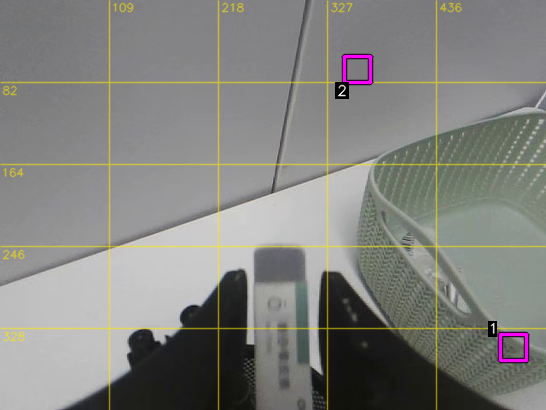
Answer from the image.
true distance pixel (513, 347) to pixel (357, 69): 21.4 centimetres
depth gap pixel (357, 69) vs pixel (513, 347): 13.3 centimetres
